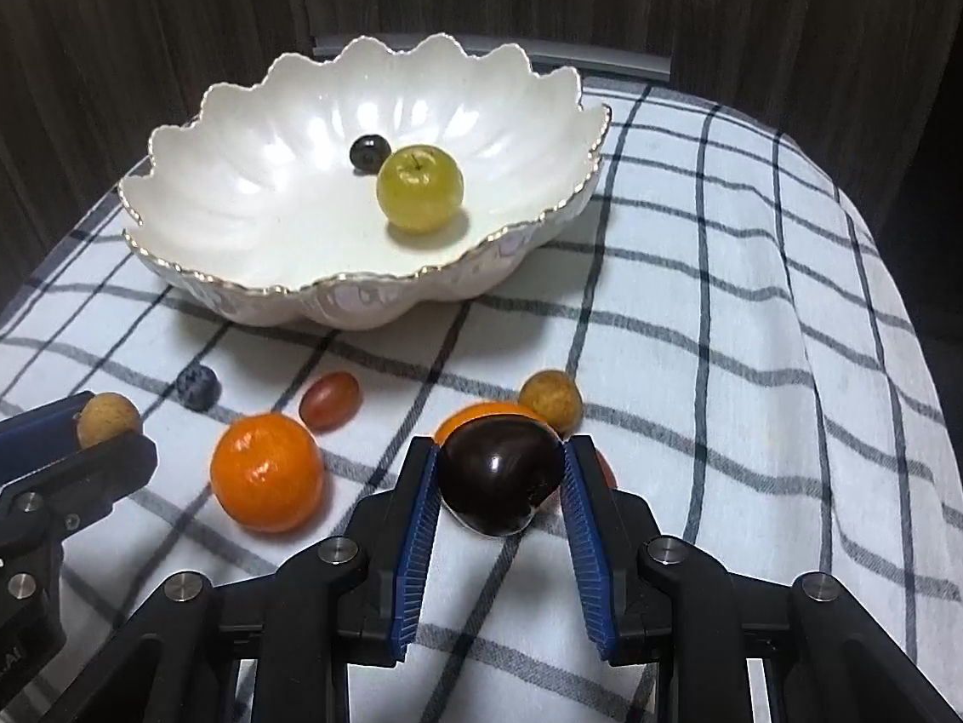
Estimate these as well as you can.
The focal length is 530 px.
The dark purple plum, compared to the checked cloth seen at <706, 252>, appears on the left side in the image.
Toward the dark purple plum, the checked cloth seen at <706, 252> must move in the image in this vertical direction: down.
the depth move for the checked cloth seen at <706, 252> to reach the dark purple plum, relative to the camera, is closer
